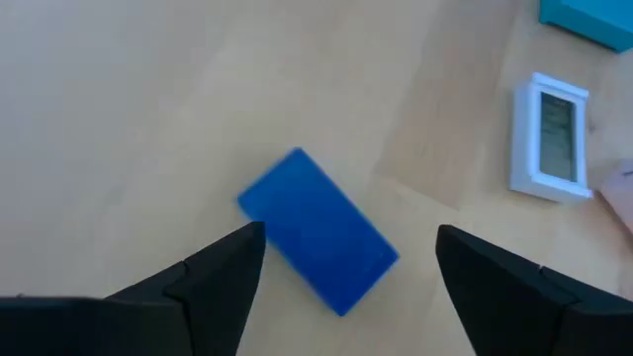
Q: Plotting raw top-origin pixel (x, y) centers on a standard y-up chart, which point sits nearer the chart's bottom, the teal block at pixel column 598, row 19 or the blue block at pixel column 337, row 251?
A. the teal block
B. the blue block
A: A
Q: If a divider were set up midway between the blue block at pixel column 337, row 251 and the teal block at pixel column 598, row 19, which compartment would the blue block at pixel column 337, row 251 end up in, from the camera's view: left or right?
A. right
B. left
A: B
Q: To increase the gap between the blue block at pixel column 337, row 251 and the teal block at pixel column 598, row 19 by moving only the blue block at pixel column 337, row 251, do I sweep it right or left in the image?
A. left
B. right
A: A
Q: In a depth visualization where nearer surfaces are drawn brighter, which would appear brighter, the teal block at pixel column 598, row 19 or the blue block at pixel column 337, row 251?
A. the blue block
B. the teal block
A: A
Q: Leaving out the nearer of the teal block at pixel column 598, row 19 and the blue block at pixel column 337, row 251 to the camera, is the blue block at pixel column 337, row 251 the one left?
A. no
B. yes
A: A
